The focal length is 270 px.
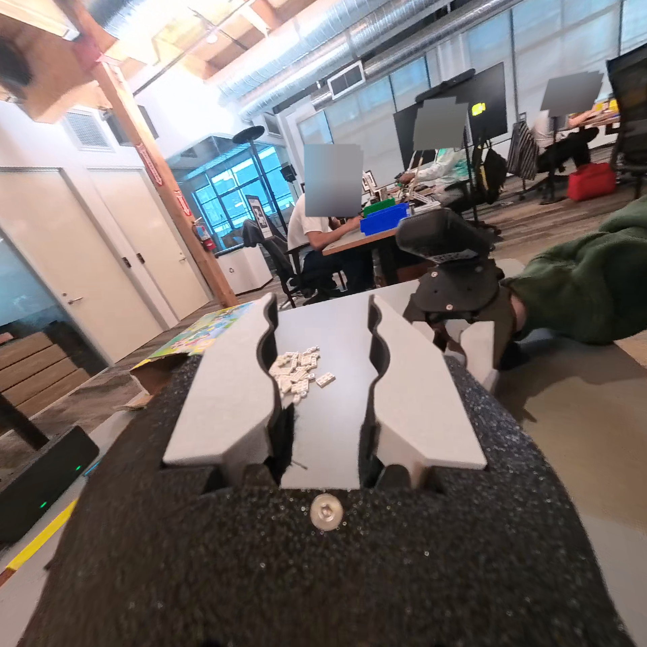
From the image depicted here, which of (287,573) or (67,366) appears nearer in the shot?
(287,573)

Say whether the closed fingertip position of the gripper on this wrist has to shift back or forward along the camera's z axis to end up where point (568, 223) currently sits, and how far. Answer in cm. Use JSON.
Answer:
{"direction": "forward", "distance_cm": 235.9}

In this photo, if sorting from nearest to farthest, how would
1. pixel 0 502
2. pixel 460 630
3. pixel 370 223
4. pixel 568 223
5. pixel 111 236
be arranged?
1. pixel 460 630
2. pixel 0 502
3. pixel 370 223
4. pixel 568 223
5. pixel 111 236

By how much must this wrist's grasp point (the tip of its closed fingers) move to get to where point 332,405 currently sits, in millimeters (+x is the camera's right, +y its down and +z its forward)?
(11, 115, 177)

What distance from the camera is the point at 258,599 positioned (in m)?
0.040

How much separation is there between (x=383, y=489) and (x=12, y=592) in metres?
0.418

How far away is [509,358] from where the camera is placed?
0.973ft

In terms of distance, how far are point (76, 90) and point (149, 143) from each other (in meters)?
0.894

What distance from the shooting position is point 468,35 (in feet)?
15.140

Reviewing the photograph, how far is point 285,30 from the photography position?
3.477 meters

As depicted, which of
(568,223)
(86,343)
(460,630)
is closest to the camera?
(460,630)

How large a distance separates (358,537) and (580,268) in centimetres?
30.9

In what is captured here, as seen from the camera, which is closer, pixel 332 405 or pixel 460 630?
pixel 460 630

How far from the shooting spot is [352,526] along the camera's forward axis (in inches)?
1.89

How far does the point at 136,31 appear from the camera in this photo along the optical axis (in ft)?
7.189

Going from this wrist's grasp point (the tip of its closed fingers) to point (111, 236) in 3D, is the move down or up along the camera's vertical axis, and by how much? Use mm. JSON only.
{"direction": "up", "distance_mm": 1186}

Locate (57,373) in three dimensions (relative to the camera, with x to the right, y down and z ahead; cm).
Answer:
(-297.7, 56.4, 303.7)

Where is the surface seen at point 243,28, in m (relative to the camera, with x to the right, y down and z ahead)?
(-1.142, -4.186, 3.856)

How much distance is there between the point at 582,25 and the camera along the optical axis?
4.157 metres

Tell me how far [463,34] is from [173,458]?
7179mm

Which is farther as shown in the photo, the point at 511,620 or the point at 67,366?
the point at 67,366

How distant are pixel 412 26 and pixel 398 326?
6.892 meters

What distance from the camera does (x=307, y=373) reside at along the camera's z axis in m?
0.405

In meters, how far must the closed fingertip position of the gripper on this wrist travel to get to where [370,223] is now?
1.630

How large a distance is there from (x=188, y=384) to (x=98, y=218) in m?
4.865

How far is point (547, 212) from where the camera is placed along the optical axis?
2989 millimetres

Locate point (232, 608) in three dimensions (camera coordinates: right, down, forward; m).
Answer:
(-0.013, 0.041, 0.039)
